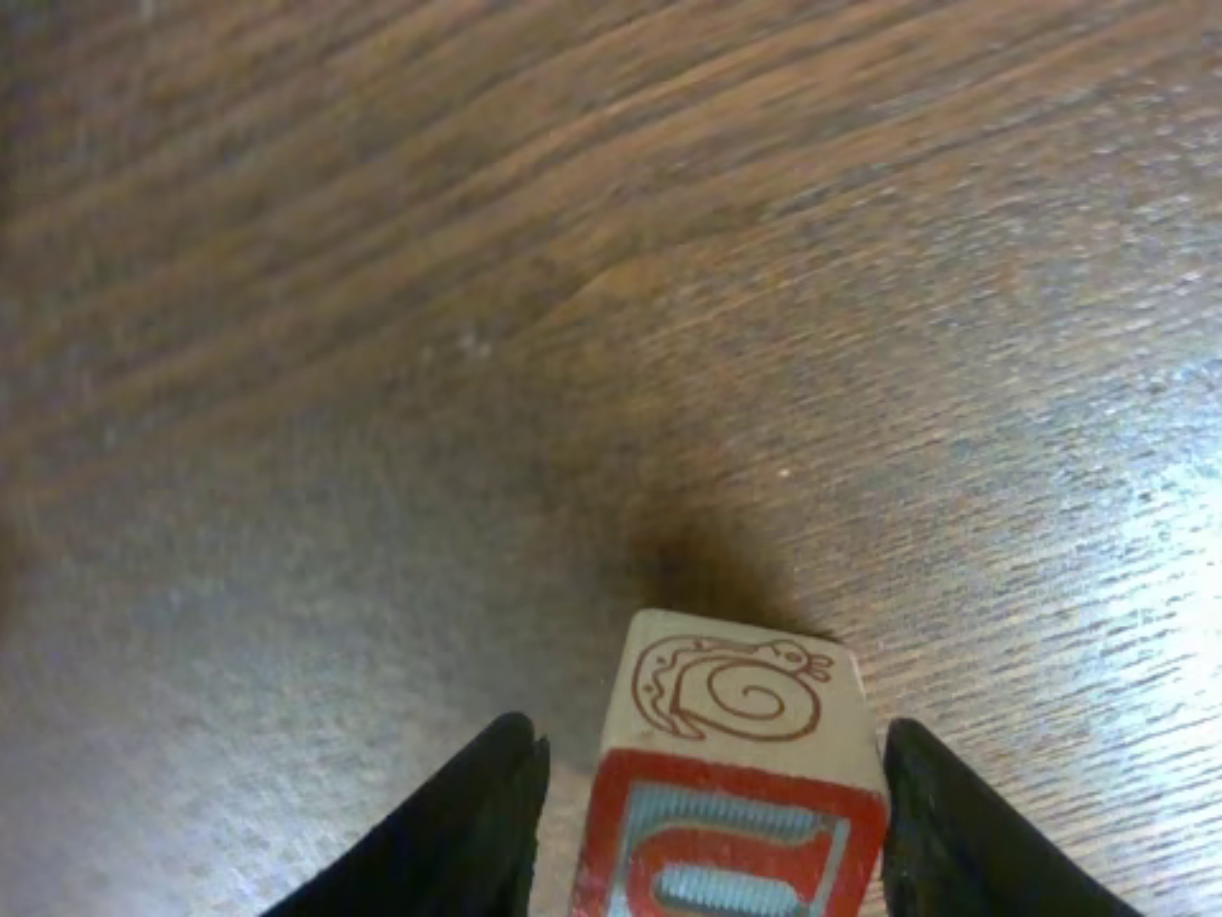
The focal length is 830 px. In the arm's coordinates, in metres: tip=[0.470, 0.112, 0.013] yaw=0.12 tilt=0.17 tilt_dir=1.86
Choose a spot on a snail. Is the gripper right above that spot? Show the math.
Snail: at (721, 686)
Where the gripper would land: (703, 758)
Error right in the picture: about 0.002 m
Error up in the picture: about 0.008 m
Picture right, in the arm's axes = (cos(yaw), sin(yaw)) = (cos(0.12), sin(0.12)) = (0.993, 0.120)
Picture up, in the arm's axes = (-sin(yaw), cos(yaw)) = (-0.120, 0.993)
Move = error right * picture right + error up * picture up = 0.002 * (0.993, 0.120) + 0.008 * (-0.120, 0.993) = (0.001, 0.008) m
Target = tip + move = (0.470, 0.112) + (0.001, 0.008) = (0.471, 0.120) m
Distance to move = sqrt(0.001^2 + 0.008^2) = 0.008 m
Lined up (within 0.02 m)? 0.008 < 0.02, so yes
